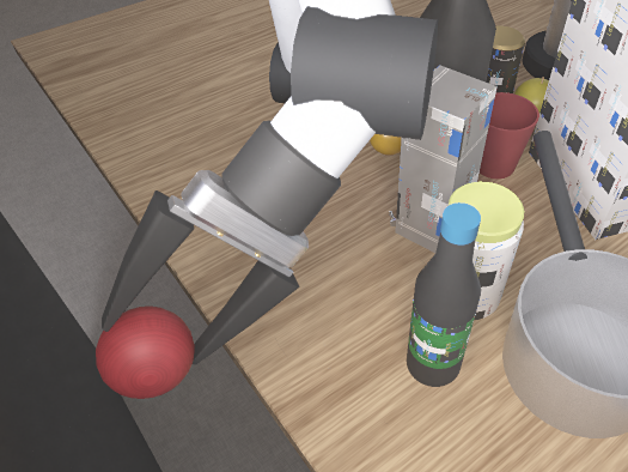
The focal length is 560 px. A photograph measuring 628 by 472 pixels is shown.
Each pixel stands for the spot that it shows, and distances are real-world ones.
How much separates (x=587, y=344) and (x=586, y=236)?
0.170m

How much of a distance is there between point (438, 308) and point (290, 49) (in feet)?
1.289

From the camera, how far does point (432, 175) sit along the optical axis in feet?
2.038

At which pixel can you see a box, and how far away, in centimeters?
[625,90], 59.0 centimeters

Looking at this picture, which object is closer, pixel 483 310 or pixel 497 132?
pixel 483 310

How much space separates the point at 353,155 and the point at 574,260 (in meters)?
0.323

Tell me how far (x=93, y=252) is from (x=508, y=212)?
5.619 feet

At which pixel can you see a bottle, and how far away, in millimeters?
[445, 301], 478 millimeters

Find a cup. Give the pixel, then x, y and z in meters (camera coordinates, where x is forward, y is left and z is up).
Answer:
(507, 141), at (0.726, -0.256, 0.124)

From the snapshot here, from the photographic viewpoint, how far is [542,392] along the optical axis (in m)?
0.523

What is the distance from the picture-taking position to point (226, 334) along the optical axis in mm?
458

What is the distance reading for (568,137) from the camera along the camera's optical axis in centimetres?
71.2

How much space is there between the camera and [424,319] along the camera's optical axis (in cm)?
50.7

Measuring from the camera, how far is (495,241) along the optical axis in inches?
20.96

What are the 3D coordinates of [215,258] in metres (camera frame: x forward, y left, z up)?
(0.725, 0.121, -0.028)

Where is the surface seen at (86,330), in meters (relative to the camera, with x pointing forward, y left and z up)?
(1.776, 0.676, -0.283)

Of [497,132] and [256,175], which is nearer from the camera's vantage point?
[256,175]

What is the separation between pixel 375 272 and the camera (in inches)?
27.27

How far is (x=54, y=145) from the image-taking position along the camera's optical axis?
2.373m
